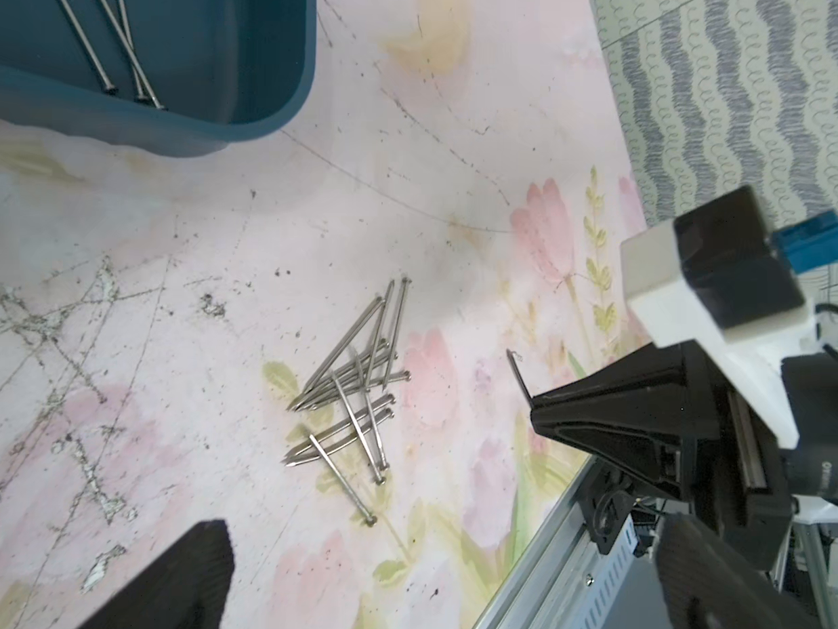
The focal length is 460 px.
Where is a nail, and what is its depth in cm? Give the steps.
Position in the image: (369, 519)
Edge pixels: (308, 437), (373, 524)
Span in the image = sqrt((373 - 308)^2 + (524 - 437)^2) = 109 px
Real span ≈ 6.7 cm
Distance from the camera = focal length * real span / span in the image = 460 * 6.7 / 109 = 28.3 cm
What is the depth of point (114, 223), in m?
0.207
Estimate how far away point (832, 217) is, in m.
0.135
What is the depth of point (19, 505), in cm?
17.5
